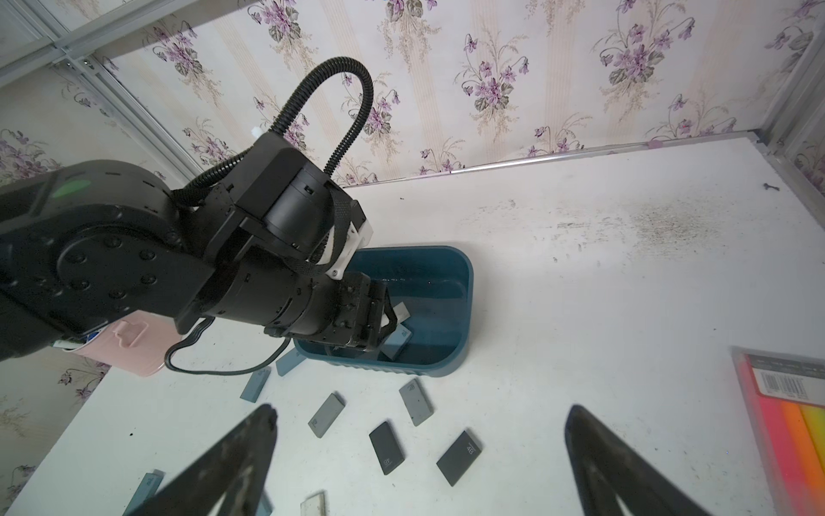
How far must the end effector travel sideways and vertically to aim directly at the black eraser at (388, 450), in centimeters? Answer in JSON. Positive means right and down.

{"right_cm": -3.3, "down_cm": 24.9}

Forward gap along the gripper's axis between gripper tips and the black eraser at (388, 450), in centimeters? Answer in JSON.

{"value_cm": 14.3}

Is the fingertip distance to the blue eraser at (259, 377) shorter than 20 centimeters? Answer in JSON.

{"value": false}

